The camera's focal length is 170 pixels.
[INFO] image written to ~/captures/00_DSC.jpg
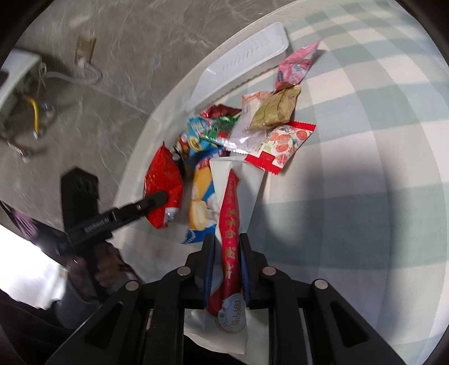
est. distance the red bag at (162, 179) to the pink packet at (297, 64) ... 231 millimeters
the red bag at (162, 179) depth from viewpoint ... 201 millimeters
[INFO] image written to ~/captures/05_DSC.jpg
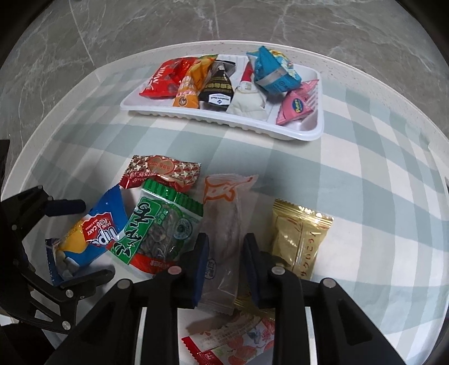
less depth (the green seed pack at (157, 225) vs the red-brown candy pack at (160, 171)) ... the green seed pack
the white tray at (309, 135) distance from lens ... 135 millimeters
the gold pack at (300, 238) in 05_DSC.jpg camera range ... 104 millimeters
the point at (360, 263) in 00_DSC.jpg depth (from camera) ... 80 millimeters
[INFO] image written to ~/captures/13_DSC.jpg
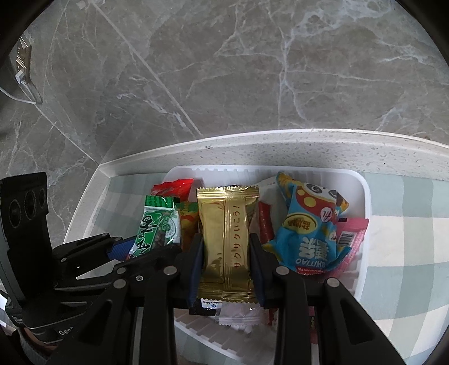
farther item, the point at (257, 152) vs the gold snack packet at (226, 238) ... the point at (257, 152)
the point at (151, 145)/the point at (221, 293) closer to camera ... the point at (221, 293)
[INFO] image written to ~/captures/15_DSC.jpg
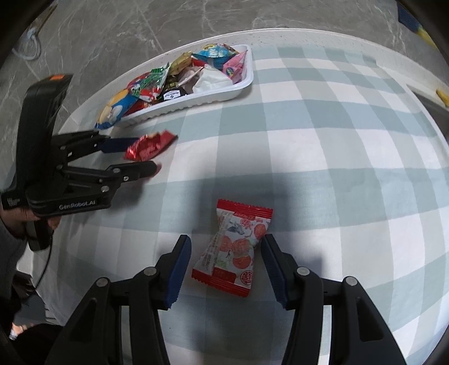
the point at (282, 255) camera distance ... 90 millimeters
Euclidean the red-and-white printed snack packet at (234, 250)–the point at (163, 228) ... 75 millimeters
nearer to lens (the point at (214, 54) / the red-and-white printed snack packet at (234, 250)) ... the red-and-white printed snack packet at (234, 250)
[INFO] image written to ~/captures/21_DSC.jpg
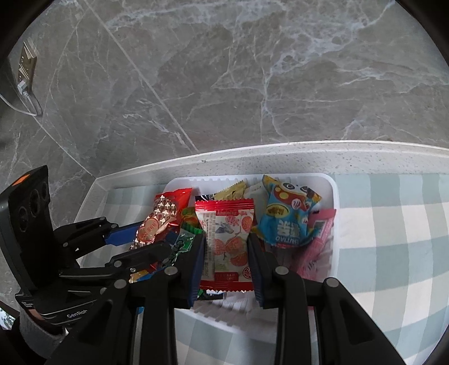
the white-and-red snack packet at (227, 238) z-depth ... 115 millimeters
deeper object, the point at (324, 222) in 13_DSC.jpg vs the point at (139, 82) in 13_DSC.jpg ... the point at (139, 82) in 13_DSC.jpg
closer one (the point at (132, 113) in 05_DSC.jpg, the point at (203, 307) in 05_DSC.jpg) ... the point at (203, 307) in 05_DSC.jpg
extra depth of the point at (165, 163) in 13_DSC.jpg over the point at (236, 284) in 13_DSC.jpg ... 184 millimeters
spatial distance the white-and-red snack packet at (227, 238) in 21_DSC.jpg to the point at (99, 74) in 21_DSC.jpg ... 265 millimeters
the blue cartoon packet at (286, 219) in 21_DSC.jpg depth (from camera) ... 157 millimeters
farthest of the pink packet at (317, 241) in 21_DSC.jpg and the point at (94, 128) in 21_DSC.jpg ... the point at (94, 128) in 21_DSC.jpg
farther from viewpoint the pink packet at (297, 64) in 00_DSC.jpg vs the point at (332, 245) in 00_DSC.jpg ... the pink packet at (297, 64) in 00_DSC.jpg
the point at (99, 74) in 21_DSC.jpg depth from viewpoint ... 146 millimeters
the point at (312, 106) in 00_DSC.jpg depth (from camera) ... 150 millimeters
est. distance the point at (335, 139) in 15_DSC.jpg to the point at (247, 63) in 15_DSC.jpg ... 164 millimeters
